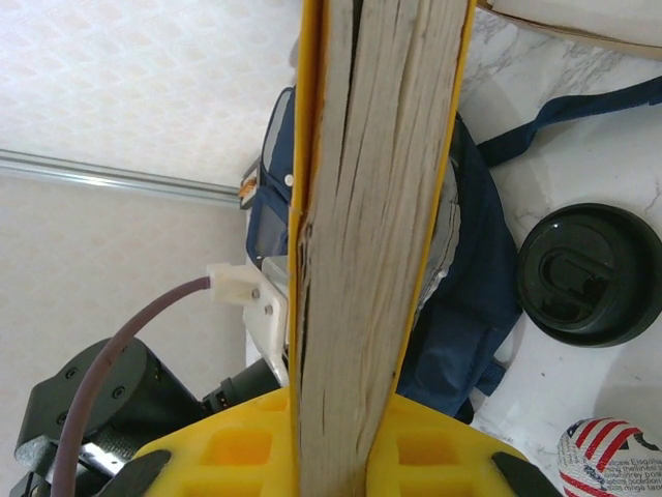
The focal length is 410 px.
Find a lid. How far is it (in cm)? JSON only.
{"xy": [590, 273], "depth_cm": 23.3}
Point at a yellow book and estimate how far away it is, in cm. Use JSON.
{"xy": [371, 238], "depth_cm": 5.2}
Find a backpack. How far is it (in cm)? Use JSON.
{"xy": [471, 311], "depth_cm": 29.1}
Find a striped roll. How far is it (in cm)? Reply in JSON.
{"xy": [610, 456], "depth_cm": 20.4}
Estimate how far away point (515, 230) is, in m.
0.30
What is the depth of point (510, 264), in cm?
28.8
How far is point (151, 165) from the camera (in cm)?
87.8
